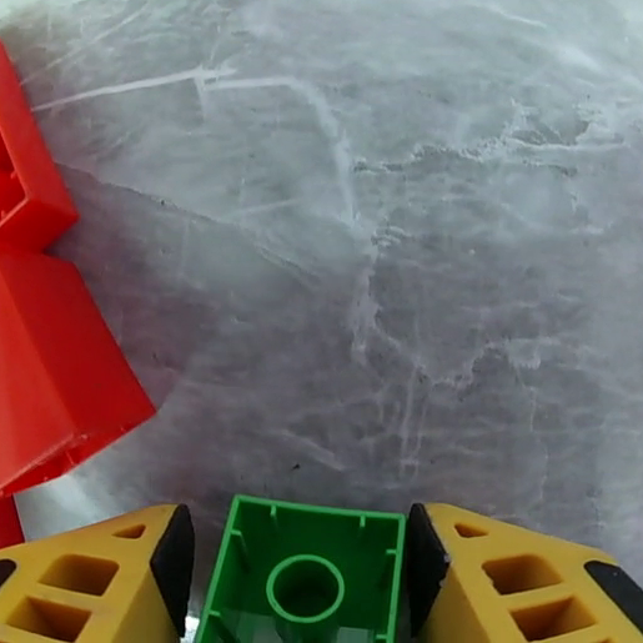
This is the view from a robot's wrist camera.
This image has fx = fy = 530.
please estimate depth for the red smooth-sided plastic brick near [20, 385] I'd estimate 0.075 m.
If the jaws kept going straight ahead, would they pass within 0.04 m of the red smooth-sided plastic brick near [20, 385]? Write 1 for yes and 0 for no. 0
